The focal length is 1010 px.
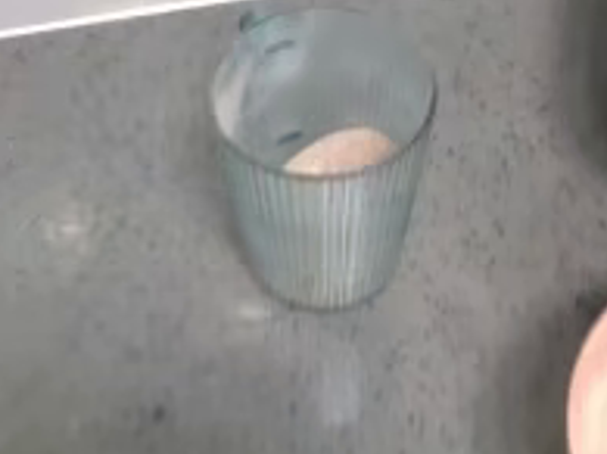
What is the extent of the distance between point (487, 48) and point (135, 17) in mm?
187

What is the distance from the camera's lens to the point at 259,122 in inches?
16.15

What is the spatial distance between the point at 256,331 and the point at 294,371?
0.025 meters

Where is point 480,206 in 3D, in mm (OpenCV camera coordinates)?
(80, -9, 464)

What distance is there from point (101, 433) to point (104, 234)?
0.098 meters

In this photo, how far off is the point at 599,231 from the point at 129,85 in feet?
0.788

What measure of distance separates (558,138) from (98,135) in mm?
223

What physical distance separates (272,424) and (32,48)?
0.826 feet

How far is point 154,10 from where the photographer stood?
0.542 metres

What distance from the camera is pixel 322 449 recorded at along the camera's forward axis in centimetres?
40.2

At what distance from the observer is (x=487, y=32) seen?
1.720 ft

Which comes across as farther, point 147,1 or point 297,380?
point 147,1

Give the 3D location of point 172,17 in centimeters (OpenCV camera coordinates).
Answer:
(-7.1, -11.3, 54.0)

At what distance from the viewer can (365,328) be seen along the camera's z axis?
0.432 meters

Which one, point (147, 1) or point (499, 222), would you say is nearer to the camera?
point (499, 222)

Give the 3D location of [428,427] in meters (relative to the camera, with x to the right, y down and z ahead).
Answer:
(0.049, 0.080, 0.406)

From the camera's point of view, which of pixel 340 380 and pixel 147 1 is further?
pixel 147 1

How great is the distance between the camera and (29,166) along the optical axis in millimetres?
486

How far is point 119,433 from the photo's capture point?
1.336 ft

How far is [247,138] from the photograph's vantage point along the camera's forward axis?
0.406 meters

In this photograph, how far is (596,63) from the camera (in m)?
0.509
